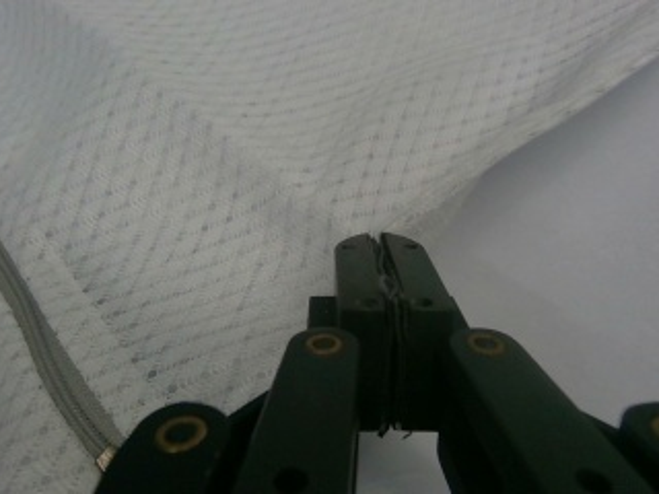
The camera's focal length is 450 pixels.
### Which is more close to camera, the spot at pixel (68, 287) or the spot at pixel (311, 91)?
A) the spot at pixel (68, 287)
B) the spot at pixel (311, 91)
A)

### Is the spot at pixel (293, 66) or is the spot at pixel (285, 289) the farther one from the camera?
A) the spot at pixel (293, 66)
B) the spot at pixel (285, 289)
A)

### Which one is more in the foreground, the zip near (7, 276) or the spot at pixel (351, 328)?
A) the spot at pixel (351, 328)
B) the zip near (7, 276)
A)

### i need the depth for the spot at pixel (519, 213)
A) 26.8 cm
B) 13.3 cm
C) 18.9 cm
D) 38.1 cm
B)

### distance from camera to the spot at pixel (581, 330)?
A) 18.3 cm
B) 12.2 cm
B)

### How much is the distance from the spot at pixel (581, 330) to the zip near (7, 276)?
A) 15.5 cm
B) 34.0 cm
A)

